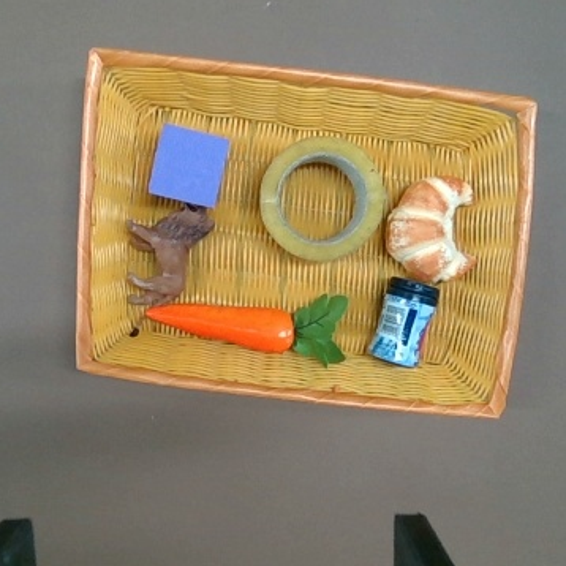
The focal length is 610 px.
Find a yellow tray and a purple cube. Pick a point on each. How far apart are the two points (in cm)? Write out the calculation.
Yellow tray: at (419, 130), depth: about 56.8 cm
Purple cube: at (187, 173), depth: about 52.7 cm
Gap across the image: about 21.7 cm
Depth gap = 56.8 - 52.7 = 4.1 cm
Distance = sqrt(gap across the image^2 + depth gap^2) = sqrt(21.7^2 + 4.1^2) = 22.1 cm
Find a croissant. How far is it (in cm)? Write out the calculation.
Location: (419, 225)
Edges: (428, 179), (430, 282)
Apparent size = sqrt((430 - 428)^2 + (282 - 179)^2) = 103 px
True size: about 9.4 cm
Depth = focal length * true size / apparent size = 610 * 9.4 / 103 = 55.7 cm
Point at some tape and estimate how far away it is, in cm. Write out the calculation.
Location: (332, 150)
Edges: (266, 226), (375, 172)
Apparent size = sqrt((375 - 266)^2 + (226 - 172)^2) = 122 px
True size: about 10.9 cm
Depth = focal length * true size / apparent size = 610 * 10.9 / 122 = 54.5 cm
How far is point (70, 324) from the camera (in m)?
0.604
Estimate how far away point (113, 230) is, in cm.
56.2
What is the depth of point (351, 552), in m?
0.622
